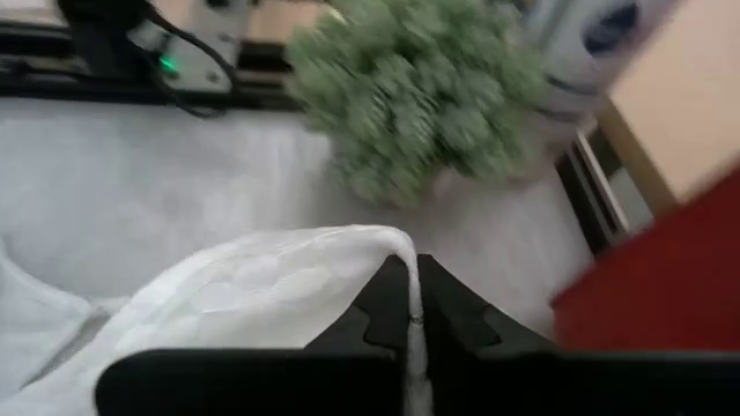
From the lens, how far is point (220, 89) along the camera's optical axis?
0.303 meters

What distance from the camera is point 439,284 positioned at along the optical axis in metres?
0.083

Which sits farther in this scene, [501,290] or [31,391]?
[501,290]

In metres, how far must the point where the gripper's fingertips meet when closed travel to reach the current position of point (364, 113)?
0.103

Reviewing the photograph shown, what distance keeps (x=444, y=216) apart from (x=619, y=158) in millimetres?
186

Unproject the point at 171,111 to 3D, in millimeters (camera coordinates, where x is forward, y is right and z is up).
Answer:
(310, -165, 81)

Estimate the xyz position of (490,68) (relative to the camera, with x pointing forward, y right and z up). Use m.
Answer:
(0.184, 0.059, 0.069)

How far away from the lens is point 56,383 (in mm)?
180

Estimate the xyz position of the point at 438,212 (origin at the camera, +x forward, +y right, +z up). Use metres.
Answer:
(0.294, 0.053, -0.002)

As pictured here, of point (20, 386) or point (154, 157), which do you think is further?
point (154, 157)

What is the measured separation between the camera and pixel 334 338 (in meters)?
0.061

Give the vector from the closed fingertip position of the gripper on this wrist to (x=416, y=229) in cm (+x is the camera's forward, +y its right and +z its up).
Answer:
(17.2, 2.4, 0.4)

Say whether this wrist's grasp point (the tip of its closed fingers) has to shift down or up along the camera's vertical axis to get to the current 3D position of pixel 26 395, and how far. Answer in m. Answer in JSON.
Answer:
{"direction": "down", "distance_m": 0.071}

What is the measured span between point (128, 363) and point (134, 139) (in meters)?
0.307

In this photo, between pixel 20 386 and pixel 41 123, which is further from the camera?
pixel 41 123

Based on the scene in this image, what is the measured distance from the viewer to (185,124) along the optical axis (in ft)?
1.000

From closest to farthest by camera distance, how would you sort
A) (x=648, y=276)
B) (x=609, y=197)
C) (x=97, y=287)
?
(x=648, y=276) < (x=97, y=287) < (x=609, y=197)

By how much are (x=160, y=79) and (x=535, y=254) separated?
12.70 inches

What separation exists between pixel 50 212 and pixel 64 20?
0.435 ft

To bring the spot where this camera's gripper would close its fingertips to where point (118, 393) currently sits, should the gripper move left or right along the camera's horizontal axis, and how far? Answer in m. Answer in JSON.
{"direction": "left", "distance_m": 0.035}

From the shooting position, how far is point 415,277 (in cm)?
8.9

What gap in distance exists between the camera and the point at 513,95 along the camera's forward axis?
0.187 metres

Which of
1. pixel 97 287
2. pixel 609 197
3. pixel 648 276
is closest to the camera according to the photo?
pixel 648 276

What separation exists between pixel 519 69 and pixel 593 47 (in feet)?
0.169

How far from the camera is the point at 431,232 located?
0.282m

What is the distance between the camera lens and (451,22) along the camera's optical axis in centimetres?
19.3

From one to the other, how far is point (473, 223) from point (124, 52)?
292 millimetres
